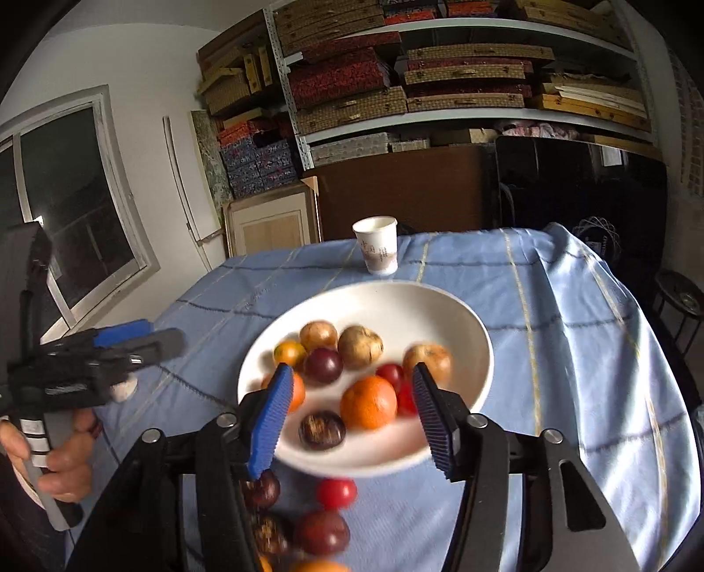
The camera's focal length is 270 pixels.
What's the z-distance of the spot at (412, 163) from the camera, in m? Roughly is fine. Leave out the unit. 1.08
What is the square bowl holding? The bowl is actually round, and it holds assorted fruits and vegetables.
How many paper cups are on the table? There is one paper cup on the table.
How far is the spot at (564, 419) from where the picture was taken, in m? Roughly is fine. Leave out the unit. 0.16
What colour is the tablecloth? Blue, with yellow and dark lines
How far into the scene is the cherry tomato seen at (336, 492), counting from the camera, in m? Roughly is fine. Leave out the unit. 0.16
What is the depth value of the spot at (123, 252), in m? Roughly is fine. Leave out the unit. 1.02
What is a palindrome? A palindrome is a word or phrase that reads the same forwards and backwards.
